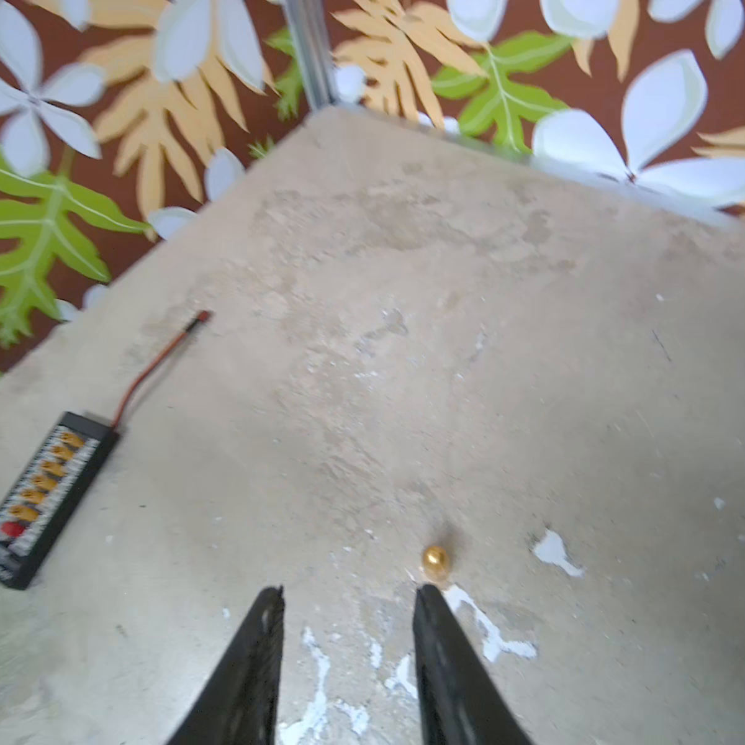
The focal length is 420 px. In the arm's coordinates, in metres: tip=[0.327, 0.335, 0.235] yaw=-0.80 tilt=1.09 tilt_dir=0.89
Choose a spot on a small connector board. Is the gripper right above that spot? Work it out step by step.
Small connector board: pixel (9, 552)
Spot straight below the gripper: (421, 659)
Error right in the image ~ -0.350 m
Error up in the image ~ 0.073 m
Image right, in the arm's axes = (cos(yaw), sin(yaw)) = (cos(-0.80), sin(-0.80)) = (0.697, -0.717)
Image up, in the arm's axes = (-sin(yaw), cos(yaw)) = (0.717, 0.697)
Move = error right * image right + error up * image up = -0.350 * (0.697, -0.717) + 0.073 * (0.717, 0.697) = (-0.192, 0.302) m
Goal = tip + move = (0.327, 0.335) + (-0.192, 0.302) = (0.135, 0.637) m
Distance to move = sqrt((-0.192)**2 + 0.302**2) = 0.358 m
Lined up (within 0.02 m)? 0.358 >= 0.02, so no
